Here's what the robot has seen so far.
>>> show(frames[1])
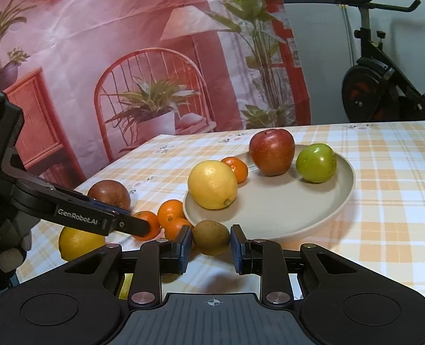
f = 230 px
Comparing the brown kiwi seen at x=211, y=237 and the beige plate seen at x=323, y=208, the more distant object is the beige plate.
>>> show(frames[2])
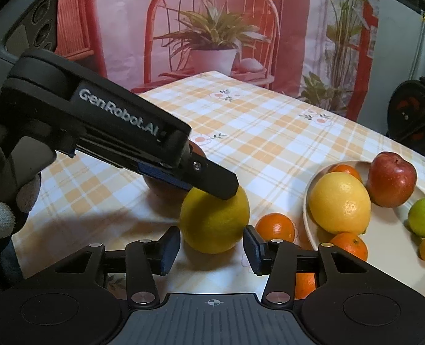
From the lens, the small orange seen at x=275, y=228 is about 170 millimetres away.
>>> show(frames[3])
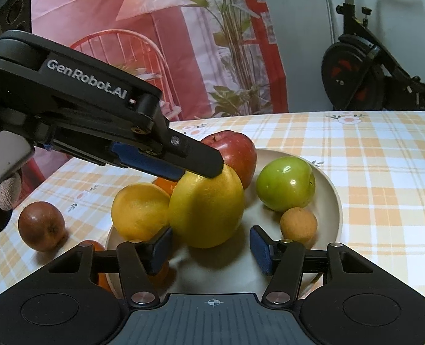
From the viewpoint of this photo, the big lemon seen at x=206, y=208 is 128 millimetres away.
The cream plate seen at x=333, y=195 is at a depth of 152 millimetres.
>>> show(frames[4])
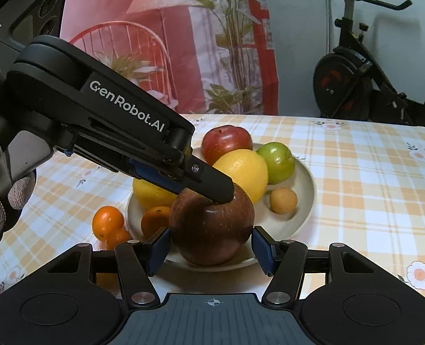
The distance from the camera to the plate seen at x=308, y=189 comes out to 210 millimetres.
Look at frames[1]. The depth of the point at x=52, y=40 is 538 millimetres.
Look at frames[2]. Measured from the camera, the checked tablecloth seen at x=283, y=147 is 312 millimetres away.
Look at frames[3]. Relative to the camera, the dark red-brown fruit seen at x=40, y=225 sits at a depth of 206 millimetres.
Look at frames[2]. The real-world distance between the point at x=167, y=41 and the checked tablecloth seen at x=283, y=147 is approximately 469 millimetres.
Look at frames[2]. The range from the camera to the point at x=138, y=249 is 86 millimetres.
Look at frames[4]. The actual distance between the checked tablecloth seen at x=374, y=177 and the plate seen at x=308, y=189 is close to 111 millimetres.
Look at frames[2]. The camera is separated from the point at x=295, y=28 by 604 millimetres.
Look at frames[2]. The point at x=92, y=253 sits 76 millimetres from the camera.
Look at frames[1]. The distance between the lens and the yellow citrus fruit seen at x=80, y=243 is 218 millimetres.
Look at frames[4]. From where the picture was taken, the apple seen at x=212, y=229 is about 121 millimetres away.
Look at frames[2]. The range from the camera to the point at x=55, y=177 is 264 millimetres.
